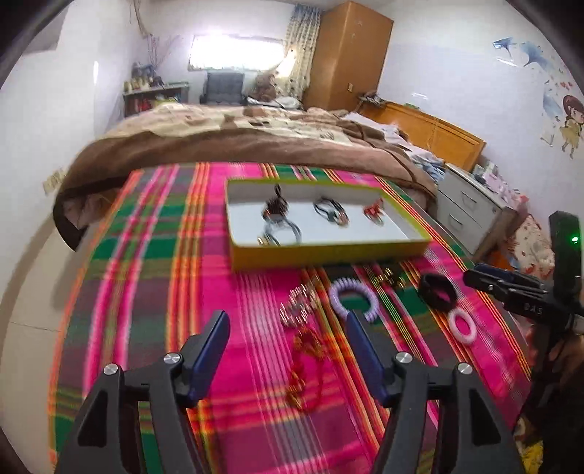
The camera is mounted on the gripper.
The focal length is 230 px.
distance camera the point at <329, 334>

Roughly 18.4 centimeters.

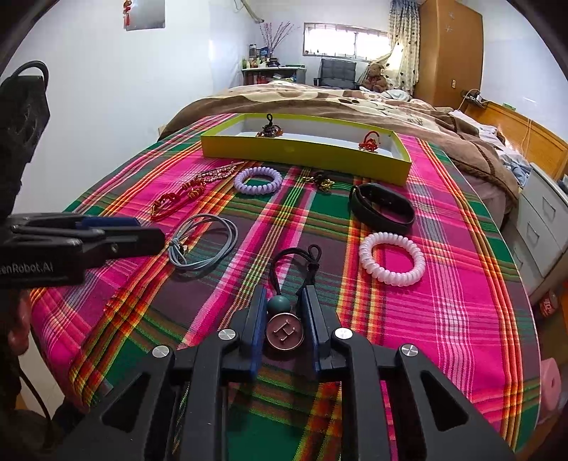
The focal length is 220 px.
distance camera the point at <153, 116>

Roughly 127.0 centimeters.

